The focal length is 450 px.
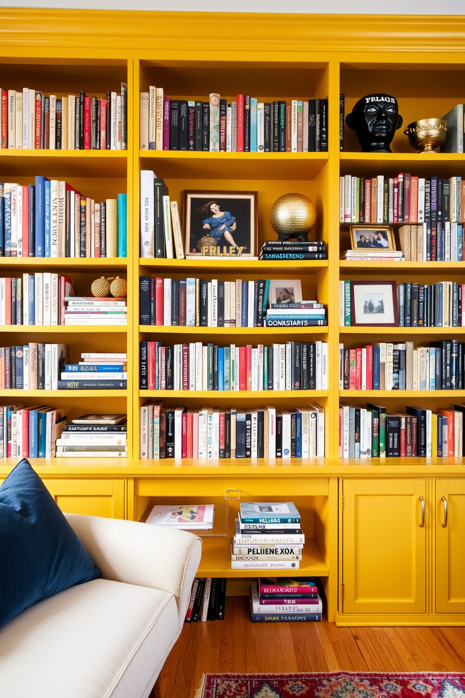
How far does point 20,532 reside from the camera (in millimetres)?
1300

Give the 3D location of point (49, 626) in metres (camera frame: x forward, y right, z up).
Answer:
(1.21, -0.49, -0.74)

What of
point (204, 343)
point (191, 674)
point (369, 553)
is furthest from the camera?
point (204, 343)

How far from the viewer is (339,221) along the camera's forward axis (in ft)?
6.95

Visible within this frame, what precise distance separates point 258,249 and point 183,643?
181cm

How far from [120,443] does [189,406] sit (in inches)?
18.0

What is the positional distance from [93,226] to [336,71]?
4.37 ft

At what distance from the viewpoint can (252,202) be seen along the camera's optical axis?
225cm

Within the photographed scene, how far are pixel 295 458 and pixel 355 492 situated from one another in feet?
1.01

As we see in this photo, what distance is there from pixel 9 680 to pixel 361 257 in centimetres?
198

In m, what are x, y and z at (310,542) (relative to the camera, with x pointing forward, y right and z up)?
(2.34, 0.40, -1.00)

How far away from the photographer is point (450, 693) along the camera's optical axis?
1604 mm

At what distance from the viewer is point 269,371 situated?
215 centimetres

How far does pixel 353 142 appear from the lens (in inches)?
94.5

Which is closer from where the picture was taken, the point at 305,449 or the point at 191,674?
the point at 191,674

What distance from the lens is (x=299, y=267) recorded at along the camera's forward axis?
7.04 ft

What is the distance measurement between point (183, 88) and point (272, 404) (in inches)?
67.6

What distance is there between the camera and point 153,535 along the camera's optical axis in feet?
5.06

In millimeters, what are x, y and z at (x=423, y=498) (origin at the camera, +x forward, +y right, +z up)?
(2031, 859, -671)

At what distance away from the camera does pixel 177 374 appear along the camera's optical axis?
7.00ft

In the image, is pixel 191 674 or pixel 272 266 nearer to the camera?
pixel 191 674

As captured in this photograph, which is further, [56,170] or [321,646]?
[56,170]

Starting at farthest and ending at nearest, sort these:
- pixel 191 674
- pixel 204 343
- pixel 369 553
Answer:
1. pixel 204 343
2. pixel 369 553
3. pixel 191 674
